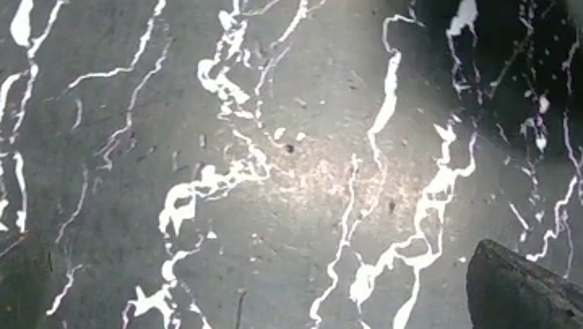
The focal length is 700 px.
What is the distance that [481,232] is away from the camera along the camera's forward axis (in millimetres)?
392

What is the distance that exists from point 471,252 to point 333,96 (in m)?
0.114

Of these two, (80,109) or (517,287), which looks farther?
(80,109)

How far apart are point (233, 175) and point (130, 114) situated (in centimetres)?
6.2

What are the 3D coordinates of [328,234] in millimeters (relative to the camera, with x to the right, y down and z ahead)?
(20, 37, 377)

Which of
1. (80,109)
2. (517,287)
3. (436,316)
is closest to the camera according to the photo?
(517,287)

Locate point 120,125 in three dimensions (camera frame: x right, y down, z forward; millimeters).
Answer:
(-89, -20, 362)

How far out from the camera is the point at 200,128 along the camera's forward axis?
1.213ft

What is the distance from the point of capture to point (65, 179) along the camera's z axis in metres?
0.355

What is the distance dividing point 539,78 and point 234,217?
0.193m

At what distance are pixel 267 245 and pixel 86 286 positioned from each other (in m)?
0.094

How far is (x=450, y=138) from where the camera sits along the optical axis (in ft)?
1.293

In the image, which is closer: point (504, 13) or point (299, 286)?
point (299, 286)

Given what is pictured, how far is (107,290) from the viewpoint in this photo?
35.3cm

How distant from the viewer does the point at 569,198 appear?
0.403 metres

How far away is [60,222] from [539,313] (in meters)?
0.285

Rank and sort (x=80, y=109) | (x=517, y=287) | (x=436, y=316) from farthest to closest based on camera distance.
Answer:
(x=436, y=316)
(x=80, y=109)
(x=517, y=287)

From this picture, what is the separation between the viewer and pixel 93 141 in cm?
35.9

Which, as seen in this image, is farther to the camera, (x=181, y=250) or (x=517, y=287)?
(x=181, y=250)

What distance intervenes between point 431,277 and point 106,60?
0.685ft

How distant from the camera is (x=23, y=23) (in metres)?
0.358

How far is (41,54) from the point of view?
0.358 metres

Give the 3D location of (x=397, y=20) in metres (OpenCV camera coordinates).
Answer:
(0.059, -0.081, 0.395)
